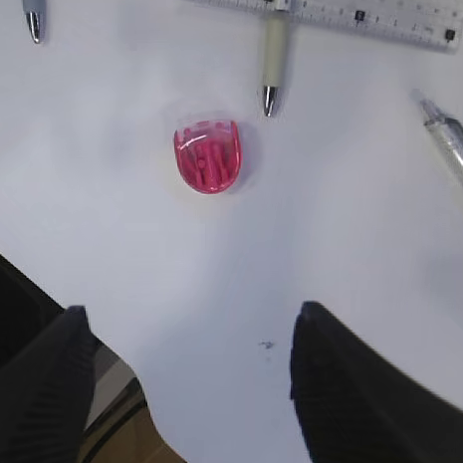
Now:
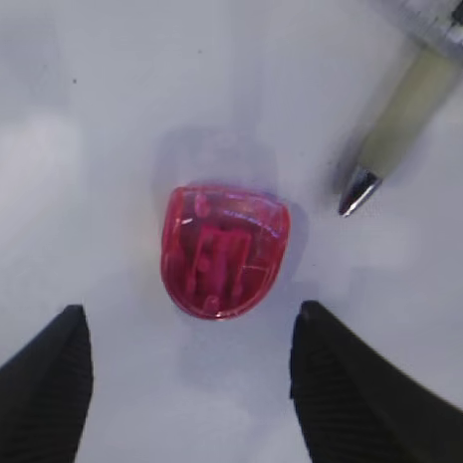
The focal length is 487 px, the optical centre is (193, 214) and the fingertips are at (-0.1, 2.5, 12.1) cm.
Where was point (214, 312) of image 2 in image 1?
[215, 188]
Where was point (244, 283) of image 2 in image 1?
[226, 167]
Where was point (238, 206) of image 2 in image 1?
[207, 128]
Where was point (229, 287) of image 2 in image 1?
[219, 172]
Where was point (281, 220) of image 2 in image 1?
[233, 127]
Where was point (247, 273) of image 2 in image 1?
[225, 161]
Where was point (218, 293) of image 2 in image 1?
[214, 177]
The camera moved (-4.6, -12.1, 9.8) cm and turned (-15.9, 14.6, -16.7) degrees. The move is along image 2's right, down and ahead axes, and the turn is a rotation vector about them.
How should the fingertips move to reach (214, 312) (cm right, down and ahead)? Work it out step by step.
Same point in image 1: (215, 188)
Lens distortion: small
Without the rotation = (215, 188) rotated by (15.9, -14.6, 16.7) degrees = (116, 35)
Disparity in y = 35 − 312 = -277 px
Pixels from centre = 35 − 214 = -179 px
Depth = (focal length × move down − pixels from centre × move ahead) ÷ disparity = (487 × (-12.1) − (-179) × 9.8) ÷ (-277) = (-5892.7 − (-1754.2)) ÷ (-277) = -4138.5 ÷ (-277) = 14.9 cm
Right of the camera = (x − centre x) × depth ÷ focal length = (214 − 193) × 14.9 ÷ 487 = 0.6 cm
Down from the camera = (y − centre y) × depth ÷ focal length = (312 − 214) × 14.9 ÷ 487 = 3.0 cm
Offset = (right, down, depth) − fingertips = (0.6, 3.0, 14.9) − (-0.1, 2.5, 12.1) = (0.7, 0.5, 2.8) cm
Between the fingers? no
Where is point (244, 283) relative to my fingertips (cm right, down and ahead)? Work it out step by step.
Same point in image 1: (226, 167)
Lens distortion: small
Without the rotation = (226, 167) rotated by (15.9, -14.6, 16.7) degrees = (134, 17)
Disparity in y = 17 − 283 = -266 px
Pixels from centre = 17 − 214 = -197 px
Depth = (focal length × move down − pixels from centre × move ahead) ÷ disparity = (487 × (-12.1) − (-197) × 9.8) ÷ (-266) = (-5892.7 − (-1930.6)) ÷ (-266) = -3962.1 ÷ (-266) = 14.9 cm
Right of the camera = (x − centre x) × depth ÷ focal length = (244 − 193) × 14.9 ÷ 487 = 1.6 cm
Down from the camera = (y − centre y) × depth ÷ focal length = (283 − 214) × 14.9 ÷ 487 = 2.1 cm
Offset = (right, down, depth) − fingertips = (1.6, 2.1, 14.9) − (-0.1, 2.5, 12.1) = (1.7, -0.4, 2.8) cm
Between the fingers? no
